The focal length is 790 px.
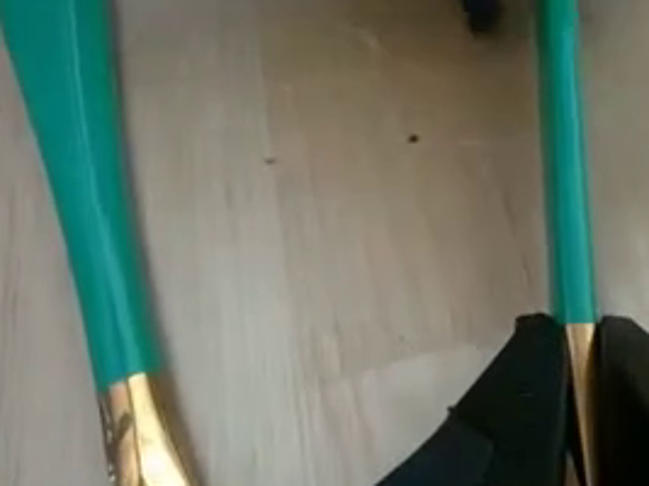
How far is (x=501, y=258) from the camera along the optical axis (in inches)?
4.59

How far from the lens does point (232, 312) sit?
126mm

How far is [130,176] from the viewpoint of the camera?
14.3 cm

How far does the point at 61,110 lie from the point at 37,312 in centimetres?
3.5

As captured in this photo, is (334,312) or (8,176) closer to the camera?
(334,312)

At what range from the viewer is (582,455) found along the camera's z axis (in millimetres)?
92

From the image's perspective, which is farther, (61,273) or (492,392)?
(61,273)

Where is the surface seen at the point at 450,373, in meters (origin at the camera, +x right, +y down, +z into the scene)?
(0.018, 0.019, 0.112)

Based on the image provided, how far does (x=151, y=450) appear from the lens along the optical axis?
11.5cm

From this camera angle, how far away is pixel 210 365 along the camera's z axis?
123 millimetres

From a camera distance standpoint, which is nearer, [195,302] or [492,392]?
[492,392]

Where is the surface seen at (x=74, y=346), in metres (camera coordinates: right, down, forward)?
(-0.037, 0.016, 0.130)

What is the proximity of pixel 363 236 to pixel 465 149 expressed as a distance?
22mm

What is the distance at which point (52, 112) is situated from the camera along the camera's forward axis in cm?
14.4

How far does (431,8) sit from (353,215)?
0.043m

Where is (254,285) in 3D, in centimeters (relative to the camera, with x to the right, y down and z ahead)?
(-1.0, 0.7, 12.7)

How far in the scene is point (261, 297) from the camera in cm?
12.6

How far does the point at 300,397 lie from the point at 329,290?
0.055ft

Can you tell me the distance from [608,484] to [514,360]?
1.7 cm

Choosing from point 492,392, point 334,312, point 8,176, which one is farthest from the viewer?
point 8,176

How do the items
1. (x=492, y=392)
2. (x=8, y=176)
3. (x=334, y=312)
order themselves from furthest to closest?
1. (x=8, y=176)
2. (x=334, y=312)
3. (x=492, y=392)

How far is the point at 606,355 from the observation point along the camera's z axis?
0.087 m

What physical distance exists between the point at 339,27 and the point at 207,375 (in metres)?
0.066
